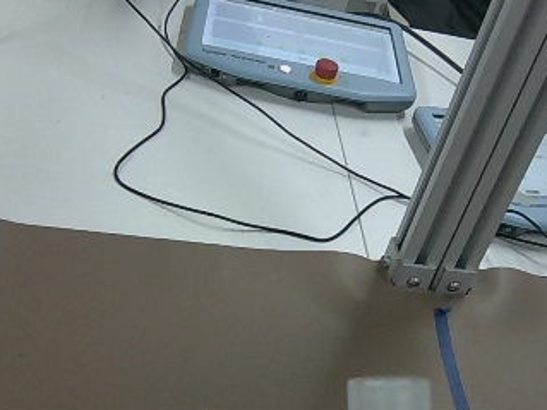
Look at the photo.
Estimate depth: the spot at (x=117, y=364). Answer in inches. 19.3 inches
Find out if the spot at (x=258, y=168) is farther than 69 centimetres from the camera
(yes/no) yes
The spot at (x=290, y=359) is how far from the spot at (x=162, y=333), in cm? 8.4 centimetres
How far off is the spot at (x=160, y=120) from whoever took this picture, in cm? 89.6 centimetres
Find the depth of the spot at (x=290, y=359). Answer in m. 0.518 metres
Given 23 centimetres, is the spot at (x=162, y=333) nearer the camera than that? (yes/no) no
